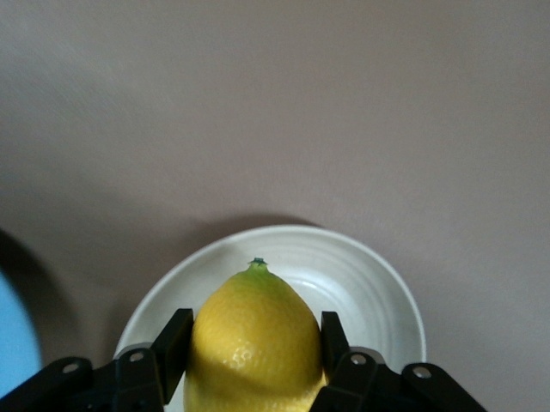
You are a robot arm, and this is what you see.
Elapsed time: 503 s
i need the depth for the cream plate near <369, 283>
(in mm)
around 215 millimetres
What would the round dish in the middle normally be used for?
Serving or holding food.
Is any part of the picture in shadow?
Yes, there are shadows.
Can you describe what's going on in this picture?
A black two-fingered gripper is positioned around a yellow lemon, with a white plate beneath or behind it. The surface is a plain greyish-beige, and part of a blue object shows at the left edge.
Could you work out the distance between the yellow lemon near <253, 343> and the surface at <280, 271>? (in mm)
around 85 millimetres
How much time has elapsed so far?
503 seconds have elapsed.
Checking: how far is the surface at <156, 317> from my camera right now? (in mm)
around 188 millimetres
